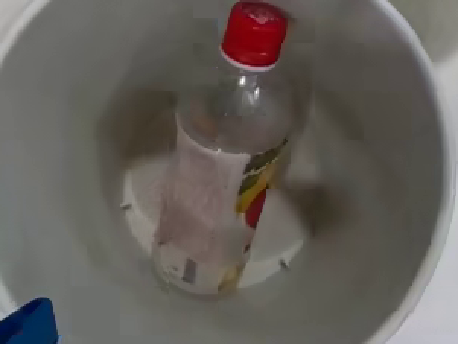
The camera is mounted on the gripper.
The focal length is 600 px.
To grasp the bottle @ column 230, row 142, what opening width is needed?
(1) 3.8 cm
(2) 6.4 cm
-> (2)
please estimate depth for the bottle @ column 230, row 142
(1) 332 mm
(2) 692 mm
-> (1)
